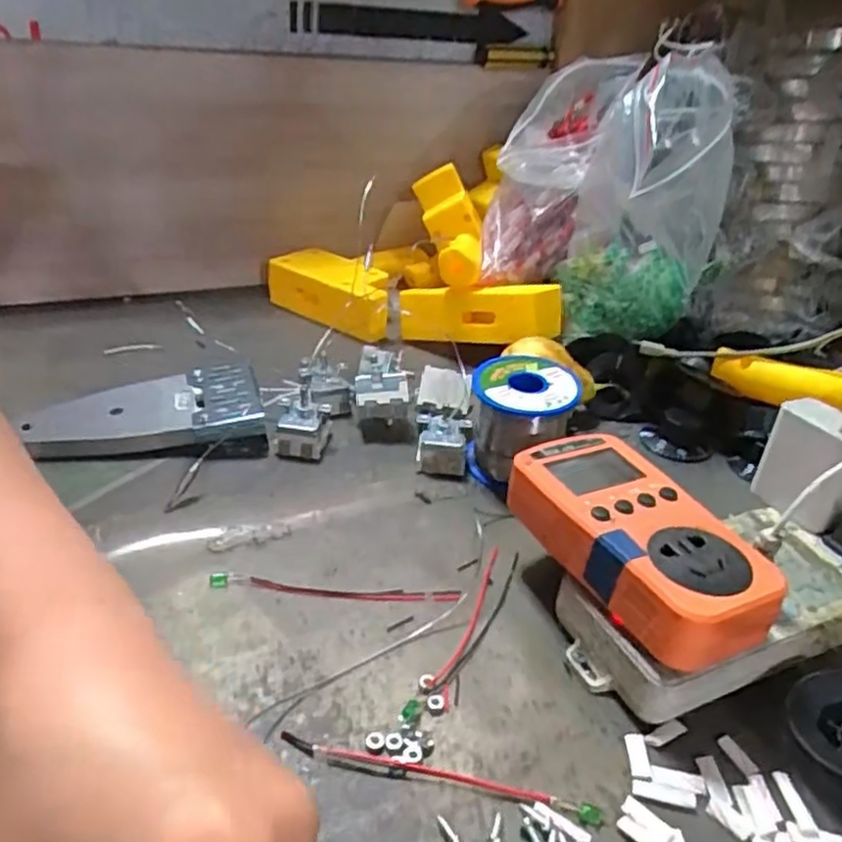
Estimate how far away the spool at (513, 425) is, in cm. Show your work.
Opposite edges: (504, 355), (504, 493)
Actual size ≈ 8.7 cm
Size in the image = 493 - 355 = 138 px
Focal length ≈ 710 px
Distance from the camera = focal length · actual size / size in the image = 710 · 8.7 / 138 = 44.8 cm
